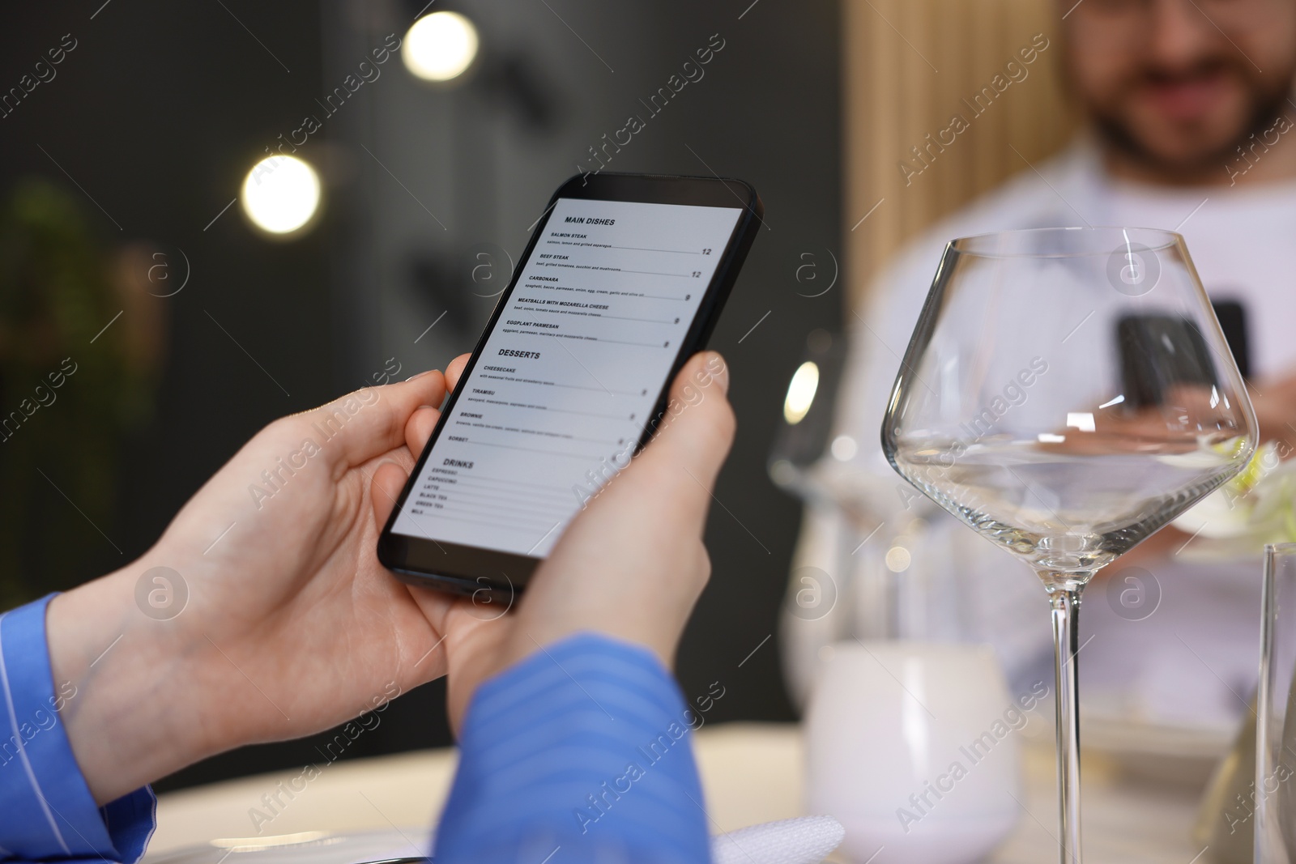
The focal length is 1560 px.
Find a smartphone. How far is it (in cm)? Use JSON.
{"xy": [569, 375], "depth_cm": 44.2}
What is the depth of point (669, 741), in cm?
32.0
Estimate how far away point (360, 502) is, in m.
0.491
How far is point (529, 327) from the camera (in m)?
0.460
